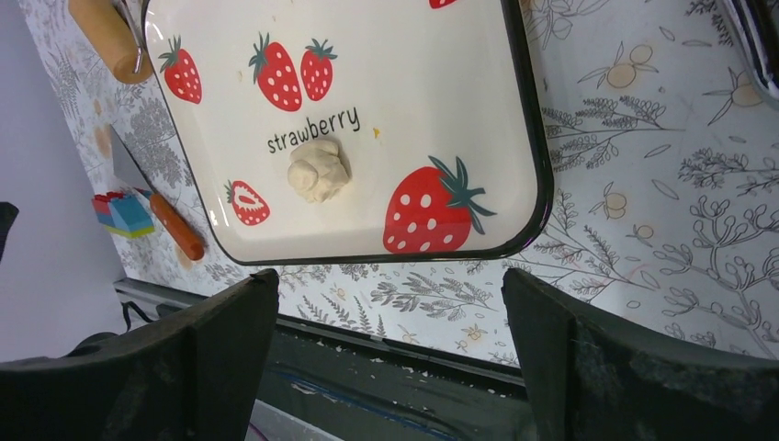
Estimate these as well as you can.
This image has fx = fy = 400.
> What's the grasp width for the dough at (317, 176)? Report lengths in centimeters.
4.2 cm
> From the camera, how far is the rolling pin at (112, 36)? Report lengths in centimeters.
39.1 cm
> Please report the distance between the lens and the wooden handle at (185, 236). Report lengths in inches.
18.6 in
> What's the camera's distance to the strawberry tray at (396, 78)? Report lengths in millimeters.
248 mm
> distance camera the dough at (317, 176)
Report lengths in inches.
11.0 in
